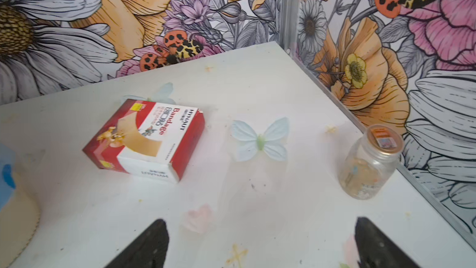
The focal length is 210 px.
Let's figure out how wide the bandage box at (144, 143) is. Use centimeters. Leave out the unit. 14.0
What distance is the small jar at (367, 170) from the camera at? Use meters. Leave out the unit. 0.240
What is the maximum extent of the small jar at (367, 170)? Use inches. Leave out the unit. 3.9
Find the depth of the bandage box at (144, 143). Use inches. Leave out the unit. 11.4
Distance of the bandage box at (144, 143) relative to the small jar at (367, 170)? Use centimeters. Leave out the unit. 29.3
